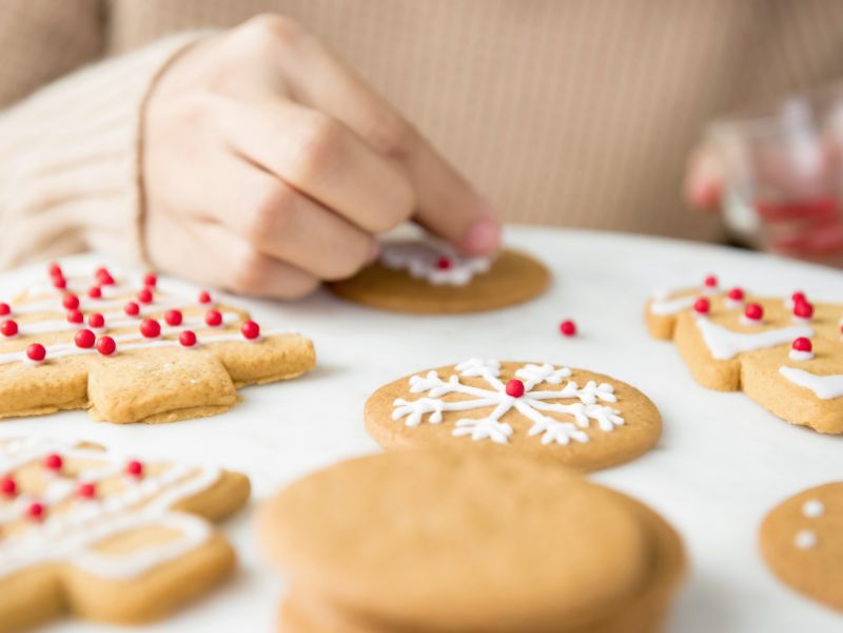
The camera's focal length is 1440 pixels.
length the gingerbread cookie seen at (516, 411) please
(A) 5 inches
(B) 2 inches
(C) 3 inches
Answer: (C) 3 inches
